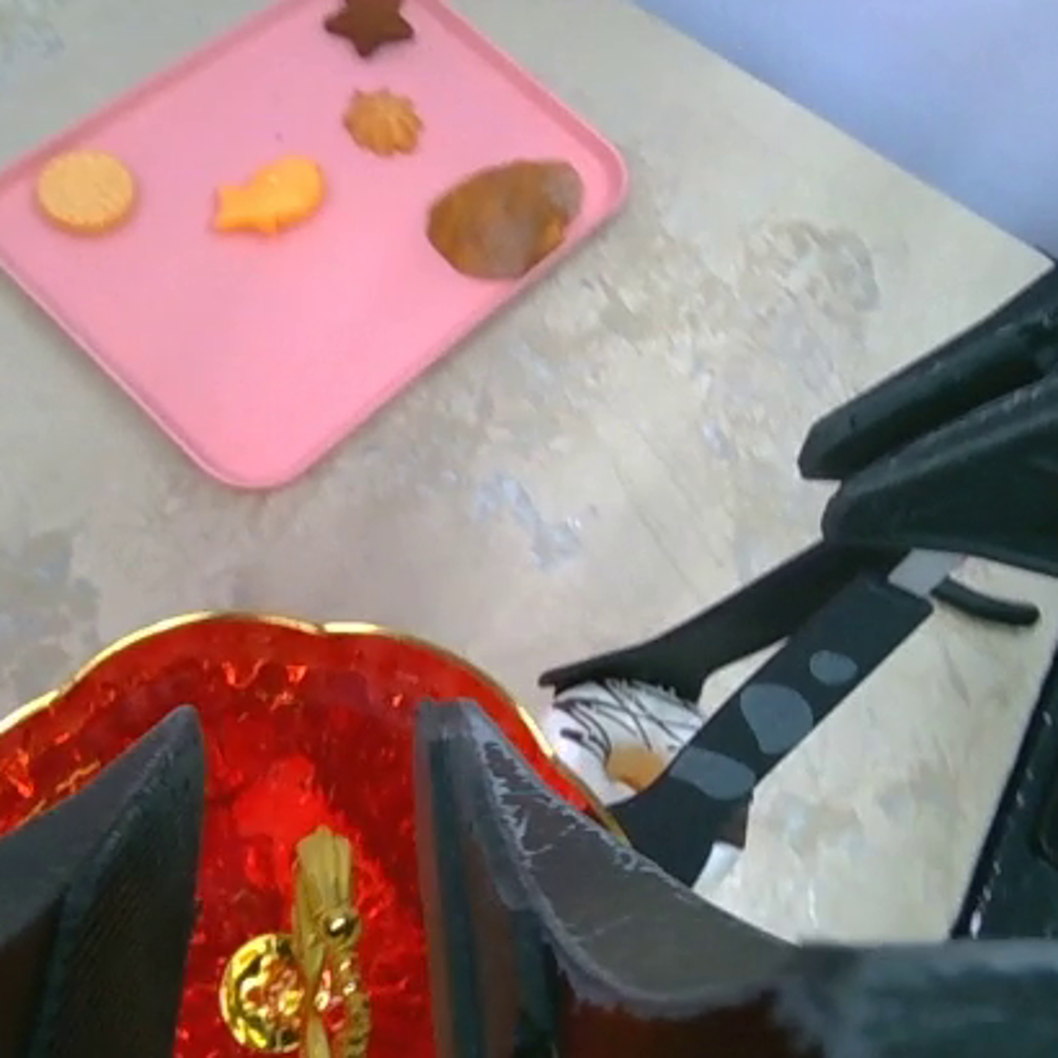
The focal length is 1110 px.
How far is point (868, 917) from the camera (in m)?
0.499
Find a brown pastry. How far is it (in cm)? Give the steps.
Pixel: (501, 215)
Edges: (479, 173), (544, 260)
Size in the image = √((544 - 479)² + (260 - 173)²) = 109 px
Real size ≈ 5.8 cm
Distance = focal length · real size / size in the image = 1110 · 5.8 / 109 = 59.1 cm
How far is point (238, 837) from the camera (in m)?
0.241
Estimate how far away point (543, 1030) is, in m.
0.068
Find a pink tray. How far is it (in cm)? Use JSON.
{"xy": [259, 334], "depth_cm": 55.3}
